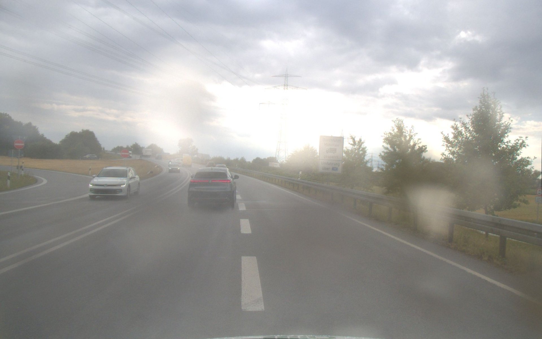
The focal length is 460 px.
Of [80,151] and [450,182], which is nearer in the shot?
[450,182]

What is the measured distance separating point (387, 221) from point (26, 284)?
10.4 meters

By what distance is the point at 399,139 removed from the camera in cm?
2854

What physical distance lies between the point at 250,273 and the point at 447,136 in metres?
14.5

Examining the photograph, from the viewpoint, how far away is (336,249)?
8890mm

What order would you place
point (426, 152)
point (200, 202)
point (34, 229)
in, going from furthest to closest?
point (426, 152) → point (200, 202) → point (34, 229)

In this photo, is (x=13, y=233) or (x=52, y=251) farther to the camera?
(x=13, y=233)

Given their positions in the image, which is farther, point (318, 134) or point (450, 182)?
point (318, 134)

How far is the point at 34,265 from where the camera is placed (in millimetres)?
7141

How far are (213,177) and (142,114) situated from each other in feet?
94.4

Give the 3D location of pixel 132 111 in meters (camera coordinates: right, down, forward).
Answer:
(-13.07, -4.83, 41.61)

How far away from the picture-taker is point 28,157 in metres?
37.3

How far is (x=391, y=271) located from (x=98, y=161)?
3845 centimetres

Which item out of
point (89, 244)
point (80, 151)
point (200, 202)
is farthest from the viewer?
point (80, 151)

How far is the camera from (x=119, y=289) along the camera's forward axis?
5848 mm

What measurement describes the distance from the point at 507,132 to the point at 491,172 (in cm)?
212

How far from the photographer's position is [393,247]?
9210 mm

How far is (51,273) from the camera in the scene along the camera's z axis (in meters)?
6.64

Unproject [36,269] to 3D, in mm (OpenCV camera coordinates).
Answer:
(-3640, 1489, 6954)

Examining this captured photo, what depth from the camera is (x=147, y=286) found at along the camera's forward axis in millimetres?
5916

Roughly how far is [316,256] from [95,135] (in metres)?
37.1

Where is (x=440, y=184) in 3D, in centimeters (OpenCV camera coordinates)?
(677, 68, 1867)

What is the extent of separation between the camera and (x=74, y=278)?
21.0 feet
